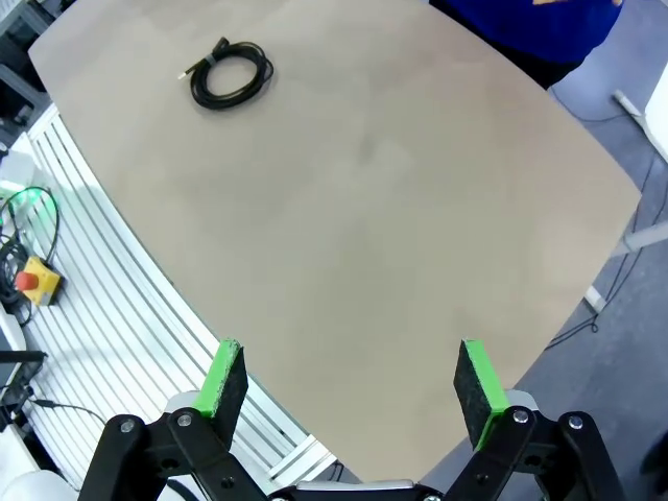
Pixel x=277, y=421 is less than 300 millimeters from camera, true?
No
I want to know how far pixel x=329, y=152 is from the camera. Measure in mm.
495 millimeters
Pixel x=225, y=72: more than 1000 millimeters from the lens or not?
No
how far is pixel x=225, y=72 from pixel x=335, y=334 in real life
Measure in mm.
430 millimeters
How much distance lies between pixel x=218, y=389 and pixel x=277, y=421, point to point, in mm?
528 millimeters
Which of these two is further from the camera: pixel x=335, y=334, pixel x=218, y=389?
Pixel x=335, y=334
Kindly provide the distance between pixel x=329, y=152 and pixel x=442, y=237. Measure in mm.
186 millimeters
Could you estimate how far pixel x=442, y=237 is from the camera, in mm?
467 millimeters
